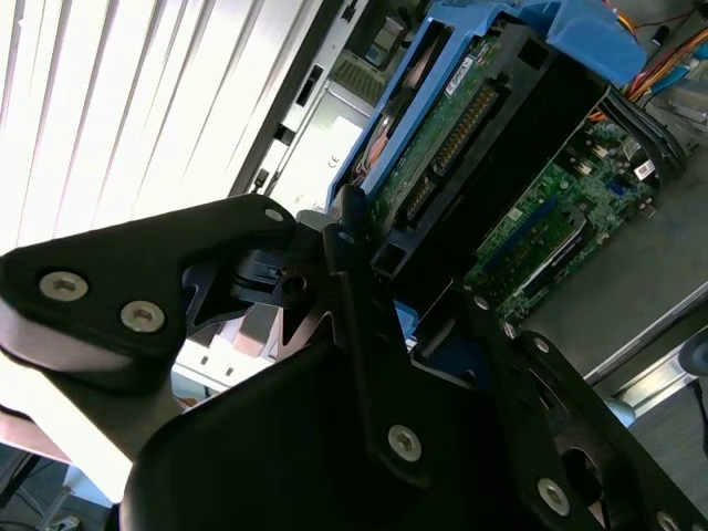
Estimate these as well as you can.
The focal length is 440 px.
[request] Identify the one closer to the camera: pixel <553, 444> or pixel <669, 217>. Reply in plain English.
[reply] Pixel <553, 444> is closest.
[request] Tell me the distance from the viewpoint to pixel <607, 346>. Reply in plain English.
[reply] About 39.7 centimetres from the camera.
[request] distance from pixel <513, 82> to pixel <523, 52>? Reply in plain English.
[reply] Close to 0.7 centimetres.
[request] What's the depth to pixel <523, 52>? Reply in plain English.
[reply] 10.2 centimetres.
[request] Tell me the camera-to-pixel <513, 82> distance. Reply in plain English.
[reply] The camera is 10.5 centimetres from pixel <513, 82>.
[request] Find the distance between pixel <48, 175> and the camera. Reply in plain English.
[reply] Looks like 50.5 centimetres.
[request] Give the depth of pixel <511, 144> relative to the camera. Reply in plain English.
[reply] It's roughly 11.1 centimetres from the lens.
